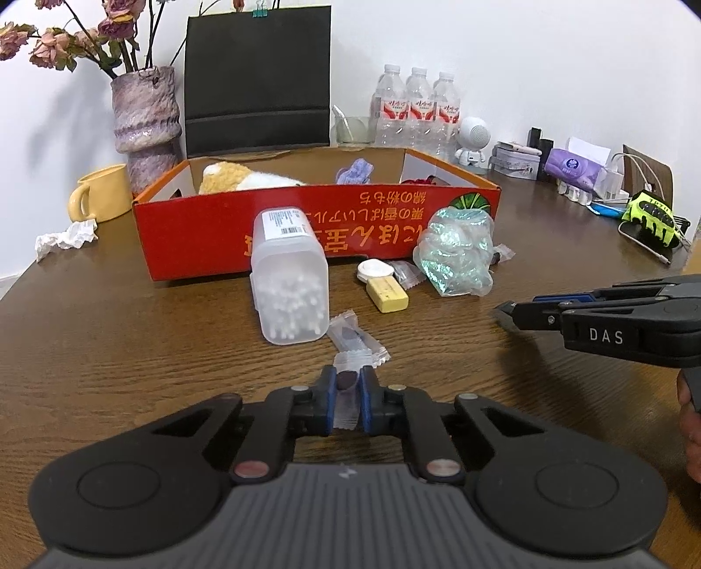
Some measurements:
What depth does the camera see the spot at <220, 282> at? 26.4 cm
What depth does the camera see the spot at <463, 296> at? 25.5 cm
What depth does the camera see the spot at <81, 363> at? 17.5 cm
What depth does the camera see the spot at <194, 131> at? 46.4 cm
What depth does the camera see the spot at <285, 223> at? 20.6 cm
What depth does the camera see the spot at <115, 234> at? 36.3 cm
